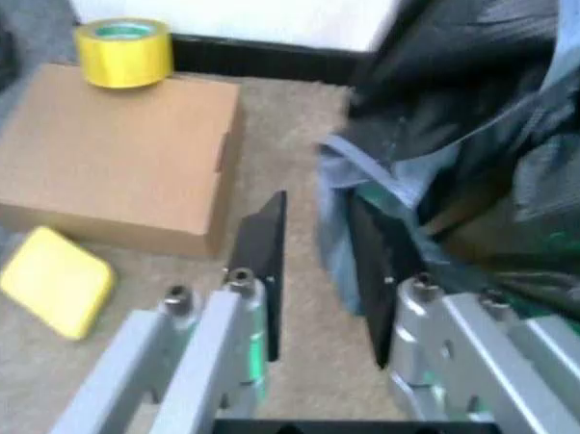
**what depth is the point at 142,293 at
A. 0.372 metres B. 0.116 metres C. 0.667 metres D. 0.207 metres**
A

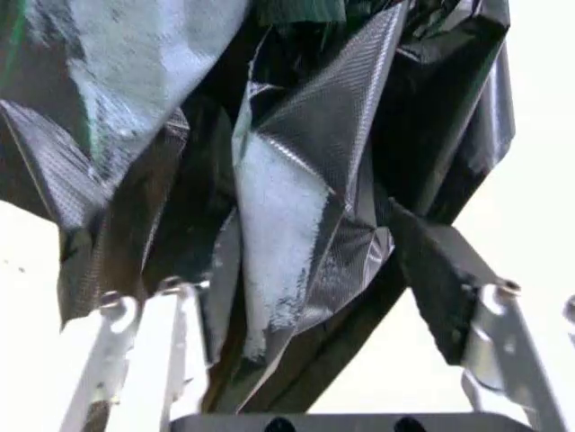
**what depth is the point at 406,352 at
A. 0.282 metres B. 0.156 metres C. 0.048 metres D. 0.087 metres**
A

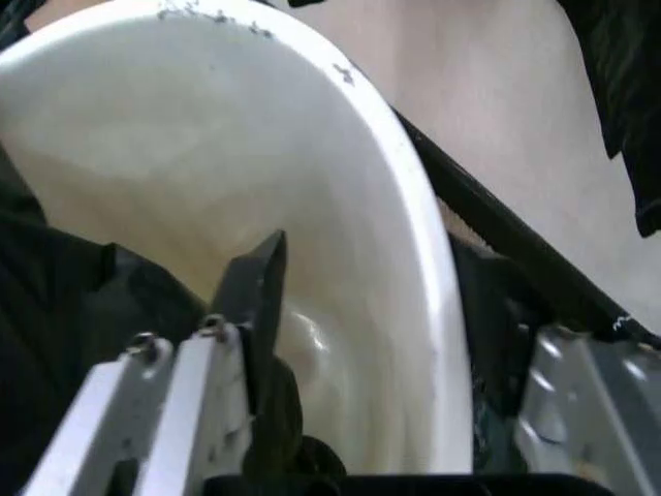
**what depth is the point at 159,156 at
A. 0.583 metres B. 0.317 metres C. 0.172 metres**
C

